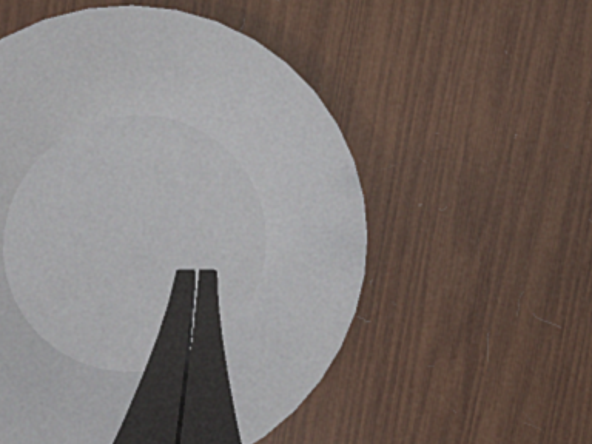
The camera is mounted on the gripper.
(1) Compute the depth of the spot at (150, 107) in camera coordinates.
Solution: 20.6 centimeters
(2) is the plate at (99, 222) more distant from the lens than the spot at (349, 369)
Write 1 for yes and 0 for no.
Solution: 0
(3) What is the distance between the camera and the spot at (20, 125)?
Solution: 18.8 centimeters
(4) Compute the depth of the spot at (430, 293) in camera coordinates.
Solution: 26.6 centimeters
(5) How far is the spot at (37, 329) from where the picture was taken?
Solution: 20.7 centimeters
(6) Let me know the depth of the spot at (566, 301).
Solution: 29.1 centimeters
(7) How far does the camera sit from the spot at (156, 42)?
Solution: 19.5 centimeters
